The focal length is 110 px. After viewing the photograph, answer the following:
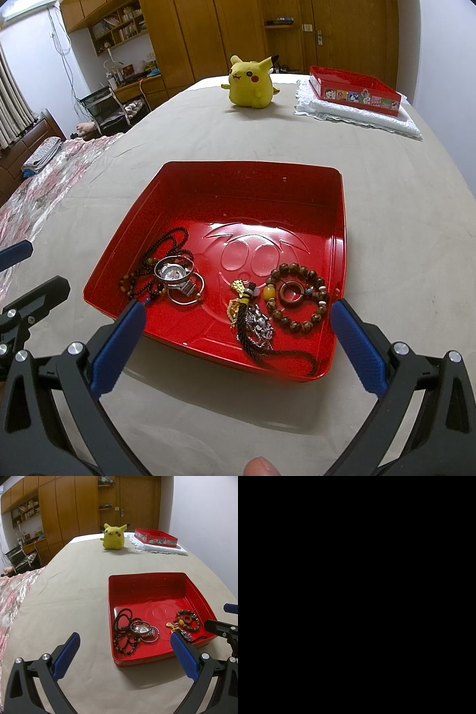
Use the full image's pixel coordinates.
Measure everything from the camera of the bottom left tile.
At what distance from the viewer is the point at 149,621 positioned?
277 millimetres

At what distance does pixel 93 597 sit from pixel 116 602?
77mm

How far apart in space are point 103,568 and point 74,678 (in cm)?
41.3

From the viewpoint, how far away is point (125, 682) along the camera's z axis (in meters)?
0.173

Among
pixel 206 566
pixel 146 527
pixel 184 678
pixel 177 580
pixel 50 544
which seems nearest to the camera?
pixel 184 678

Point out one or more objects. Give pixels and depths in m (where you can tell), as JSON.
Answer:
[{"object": "brown bead bracelet", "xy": [188, 620]}, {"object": "silver watch", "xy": [141, 629], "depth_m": 0.244}, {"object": "dark tassel", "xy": [187, 635], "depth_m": 0.232}, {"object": "red tray", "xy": [143, 580], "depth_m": 0.332}, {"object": "dark bead necklace", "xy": [123, 620]}, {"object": "yellow Pikachu plush", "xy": [114, 536], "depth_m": 0.547}]

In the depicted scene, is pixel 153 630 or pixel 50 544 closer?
pixel 153 630

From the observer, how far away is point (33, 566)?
5.467 feet

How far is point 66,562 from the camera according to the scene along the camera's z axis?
1.765 ft

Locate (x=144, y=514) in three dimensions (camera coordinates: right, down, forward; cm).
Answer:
(56.3, -187.6, 205.4)

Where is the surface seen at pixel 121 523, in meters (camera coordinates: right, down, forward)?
(0.043, -1.632, 2.201)

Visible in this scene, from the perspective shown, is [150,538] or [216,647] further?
[150,538]

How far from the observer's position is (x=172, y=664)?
0.189m

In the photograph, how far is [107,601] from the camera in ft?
1.083

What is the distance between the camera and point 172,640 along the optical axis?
9.6cm

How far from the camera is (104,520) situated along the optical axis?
6.036 feet

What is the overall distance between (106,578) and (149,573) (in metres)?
0.167

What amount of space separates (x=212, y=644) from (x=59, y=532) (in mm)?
2407
